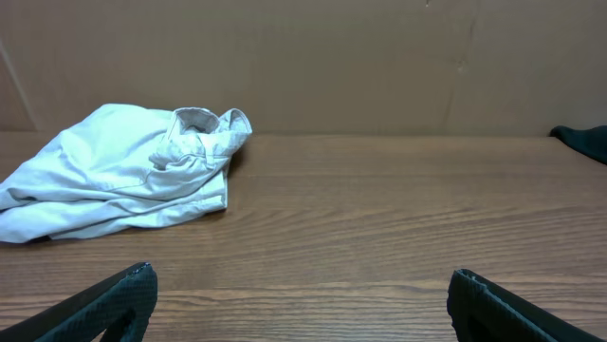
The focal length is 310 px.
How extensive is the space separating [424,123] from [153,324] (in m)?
0.600

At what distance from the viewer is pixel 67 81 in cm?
54.3

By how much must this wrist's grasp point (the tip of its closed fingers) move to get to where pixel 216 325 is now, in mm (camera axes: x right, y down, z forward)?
(-74, 97, 166)

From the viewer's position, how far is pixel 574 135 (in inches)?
25.54

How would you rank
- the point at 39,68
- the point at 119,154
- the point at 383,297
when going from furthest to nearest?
the point at 39,68, the point at 119,154, the point at 383,297

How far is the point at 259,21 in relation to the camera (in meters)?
0.524

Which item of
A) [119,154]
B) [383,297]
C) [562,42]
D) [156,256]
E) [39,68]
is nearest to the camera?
[383,297]

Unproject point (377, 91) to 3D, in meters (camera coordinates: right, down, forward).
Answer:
(0.143, -0.159, 0.610)

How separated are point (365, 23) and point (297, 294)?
46.9 centimetres

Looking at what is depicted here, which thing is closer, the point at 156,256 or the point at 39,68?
the point at 156,256

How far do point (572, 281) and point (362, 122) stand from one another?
41.7 centimetres

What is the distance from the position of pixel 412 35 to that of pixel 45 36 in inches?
24.84

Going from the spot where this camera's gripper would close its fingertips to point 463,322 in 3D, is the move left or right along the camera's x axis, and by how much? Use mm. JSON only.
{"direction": "right", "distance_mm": 47}

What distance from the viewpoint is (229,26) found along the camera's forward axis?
1.716 ft

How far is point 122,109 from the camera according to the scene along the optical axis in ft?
1.632

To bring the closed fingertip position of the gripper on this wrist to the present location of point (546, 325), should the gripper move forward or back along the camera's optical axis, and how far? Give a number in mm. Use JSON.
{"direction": "back", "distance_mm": 34}

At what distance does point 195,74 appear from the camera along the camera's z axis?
1.832 feet

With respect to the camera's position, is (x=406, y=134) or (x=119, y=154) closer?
(x=119, y=154)

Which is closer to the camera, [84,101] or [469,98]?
[84,101]

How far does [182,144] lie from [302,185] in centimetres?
17.7

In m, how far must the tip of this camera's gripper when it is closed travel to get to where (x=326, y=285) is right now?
0.224

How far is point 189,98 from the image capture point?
579mm

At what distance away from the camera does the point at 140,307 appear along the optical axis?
0.087m

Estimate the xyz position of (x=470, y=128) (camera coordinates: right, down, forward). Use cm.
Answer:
(36.6, -9.5, 67.5)

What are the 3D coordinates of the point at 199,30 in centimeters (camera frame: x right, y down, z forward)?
(-17.9, -24.0, 52.3)

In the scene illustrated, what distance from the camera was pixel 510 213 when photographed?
426mm

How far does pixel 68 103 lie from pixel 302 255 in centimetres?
53.3
